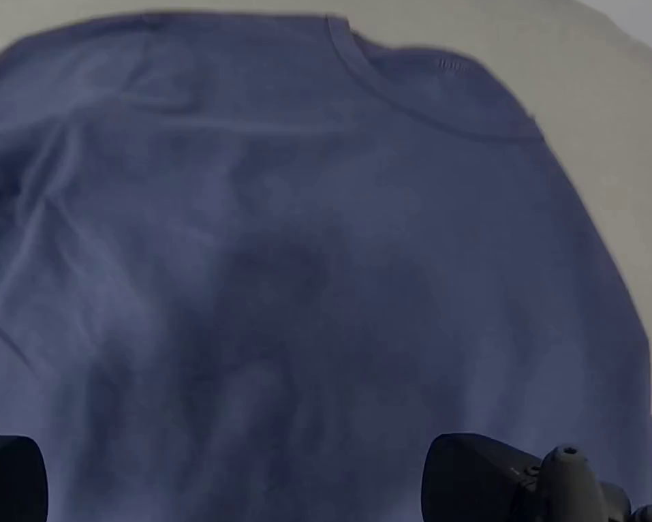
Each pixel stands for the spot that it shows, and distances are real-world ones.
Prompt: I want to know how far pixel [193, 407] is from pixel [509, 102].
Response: 30.6cm

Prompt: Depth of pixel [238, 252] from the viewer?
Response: 16.1cm

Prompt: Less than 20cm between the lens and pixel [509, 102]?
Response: No

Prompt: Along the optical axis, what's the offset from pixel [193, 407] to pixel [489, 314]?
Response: 5.0cm

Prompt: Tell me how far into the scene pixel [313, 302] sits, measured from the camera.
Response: 15.8cm

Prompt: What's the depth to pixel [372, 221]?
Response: 18.6cm

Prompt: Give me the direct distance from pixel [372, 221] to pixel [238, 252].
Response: 6.7cm

